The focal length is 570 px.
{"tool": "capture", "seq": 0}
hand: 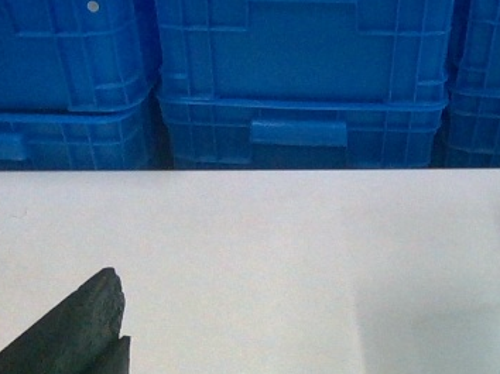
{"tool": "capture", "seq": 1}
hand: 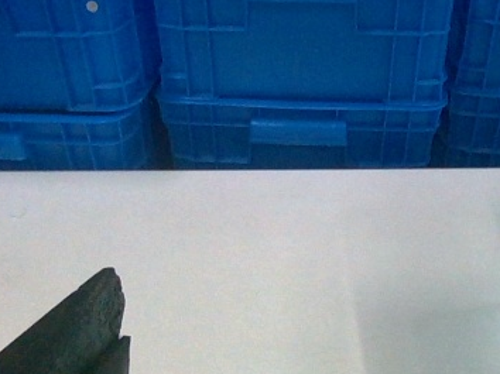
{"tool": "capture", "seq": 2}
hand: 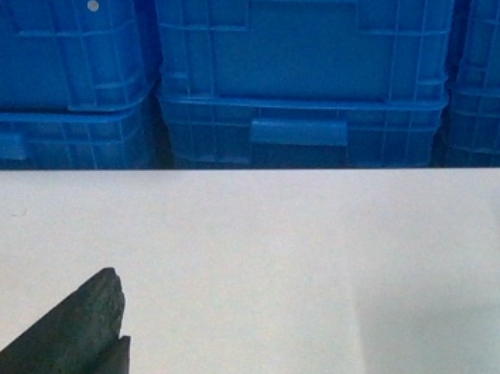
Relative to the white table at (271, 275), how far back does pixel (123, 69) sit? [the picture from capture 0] My estimate is 10.4 cm.
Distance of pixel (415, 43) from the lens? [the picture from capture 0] 55.1 cm, roughly.
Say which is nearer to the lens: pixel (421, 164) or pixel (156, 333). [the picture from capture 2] Pixel (156, 333) is closest.
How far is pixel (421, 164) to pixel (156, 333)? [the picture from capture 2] approx 35.6 cm
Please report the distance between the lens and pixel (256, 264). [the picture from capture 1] 47.6 cm.
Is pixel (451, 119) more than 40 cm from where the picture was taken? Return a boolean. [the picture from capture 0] True
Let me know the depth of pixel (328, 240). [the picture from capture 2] I'd say 49.5 cm.
